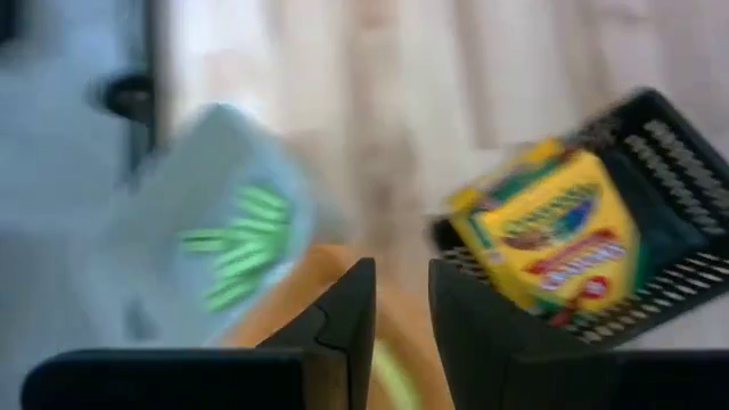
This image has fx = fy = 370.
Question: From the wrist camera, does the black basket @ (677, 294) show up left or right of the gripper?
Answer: Right

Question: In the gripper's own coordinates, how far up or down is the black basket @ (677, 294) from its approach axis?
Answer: Down 0.059 m

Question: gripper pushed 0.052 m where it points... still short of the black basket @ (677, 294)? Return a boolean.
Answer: True

